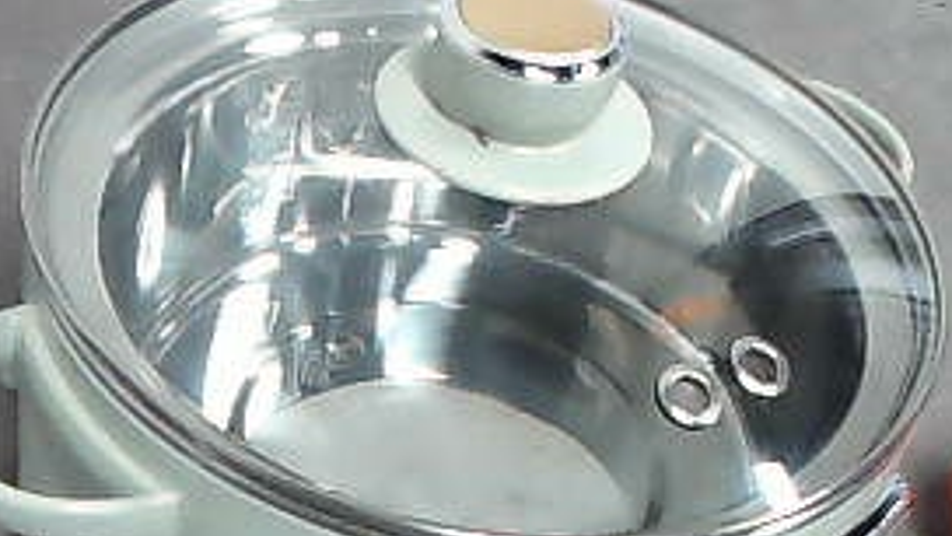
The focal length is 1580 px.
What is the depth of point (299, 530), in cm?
34.1
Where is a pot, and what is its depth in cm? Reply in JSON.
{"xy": [463, 355], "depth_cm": 52.9}
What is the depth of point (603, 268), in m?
0.496
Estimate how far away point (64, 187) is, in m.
0.396
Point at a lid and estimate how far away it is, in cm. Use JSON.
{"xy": [442, 253], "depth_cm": 49.9}
